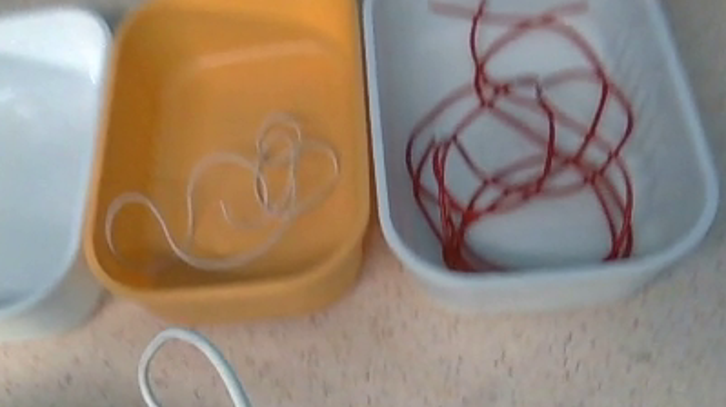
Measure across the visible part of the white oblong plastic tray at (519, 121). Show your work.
Physical size ≈ 16.5 cm
Opposite edges: (373, 146), (691, 93)
Size in the image = sqrt((691 - 373)^2 + (146 - 93)^2) = 322 px
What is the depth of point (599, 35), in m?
0.459
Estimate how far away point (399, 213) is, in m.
0.407
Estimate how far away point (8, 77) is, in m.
0.550
